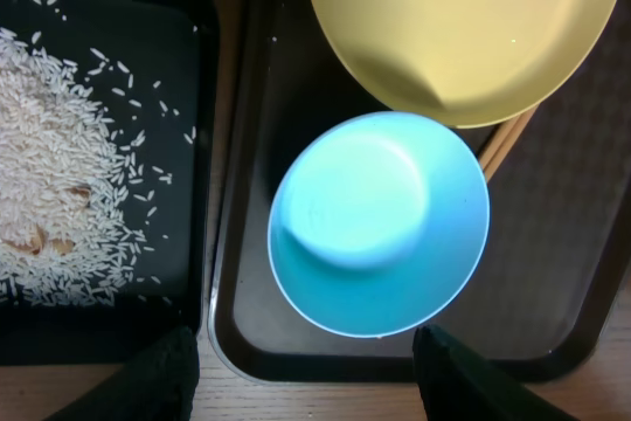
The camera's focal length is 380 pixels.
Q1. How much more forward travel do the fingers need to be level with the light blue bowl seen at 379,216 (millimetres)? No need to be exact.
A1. 143

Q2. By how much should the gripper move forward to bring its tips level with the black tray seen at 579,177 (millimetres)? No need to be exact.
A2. 180

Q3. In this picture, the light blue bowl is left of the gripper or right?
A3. right

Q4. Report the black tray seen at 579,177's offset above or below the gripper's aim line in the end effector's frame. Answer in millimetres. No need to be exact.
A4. 24 down

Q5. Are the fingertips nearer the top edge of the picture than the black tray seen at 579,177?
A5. no

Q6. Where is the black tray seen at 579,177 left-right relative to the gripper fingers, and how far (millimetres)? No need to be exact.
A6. 196 to the right

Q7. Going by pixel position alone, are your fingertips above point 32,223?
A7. no

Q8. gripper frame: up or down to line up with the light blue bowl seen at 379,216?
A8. down

